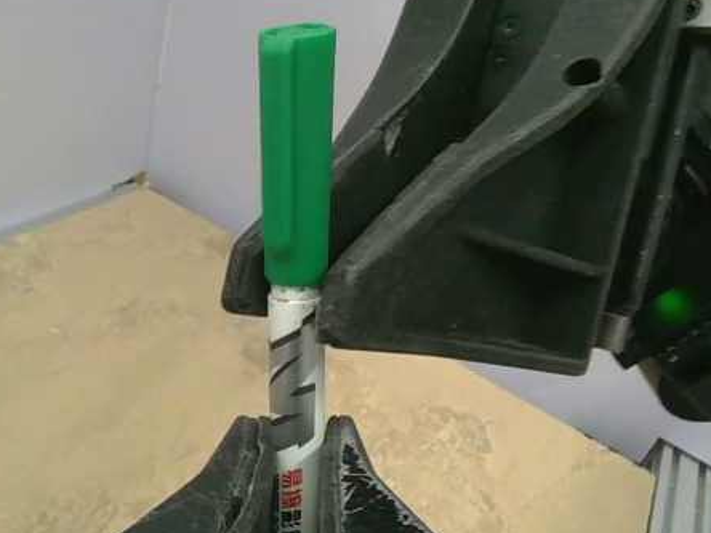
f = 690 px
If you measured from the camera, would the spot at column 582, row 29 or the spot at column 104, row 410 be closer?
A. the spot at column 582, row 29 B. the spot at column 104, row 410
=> A
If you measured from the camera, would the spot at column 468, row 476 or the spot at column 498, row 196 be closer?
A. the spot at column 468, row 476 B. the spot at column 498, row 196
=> B
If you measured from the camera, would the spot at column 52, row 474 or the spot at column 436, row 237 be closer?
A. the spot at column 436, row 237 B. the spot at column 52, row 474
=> A
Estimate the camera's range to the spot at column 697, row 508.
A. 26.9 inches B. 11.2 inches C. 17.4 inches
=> A
